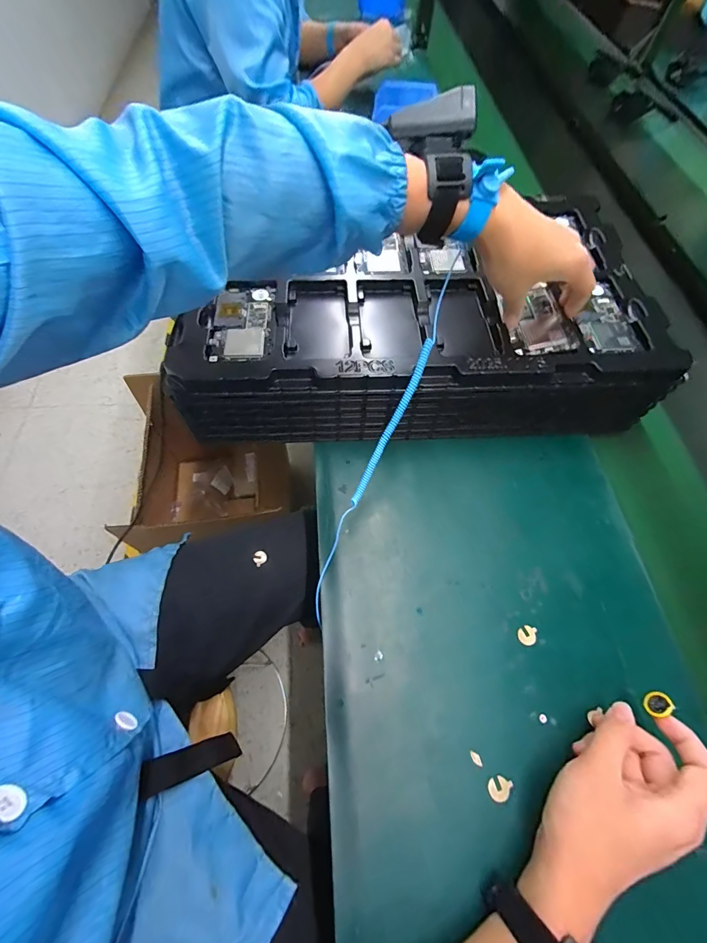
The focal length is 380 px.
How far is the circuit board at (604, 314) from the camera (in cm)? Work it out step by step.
Opposite edges: (597, 284), (631, 352)
True size: about 8.9 cm
Size in the image = sqrt((631 - 597)^2 + (352 - 284)^2) = 76 px
Distance = focal length * true size / size in the image = 380 * 8.9 / 76 = 44.5 cm
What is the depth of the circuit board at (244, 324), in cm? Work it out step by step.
Opposite edges: (240, 286), (240, 361)
True size: about 8.5 cm
Size in the image = 361 - 286 = 75 px
Distance = focal length * true size / size in the image = 380 * 8.5 / 75 = 43.1 cm
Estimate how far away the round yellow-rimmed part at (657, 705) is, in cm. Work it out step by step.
Opposite edges: (642, 705), (675, 705)
True size: about 2.7 cm
Size in the image = 675 - 642 = 33 px
Distance = focal length * true size / size in the image = 380 * 2.7 / 33 = 31.1 cm
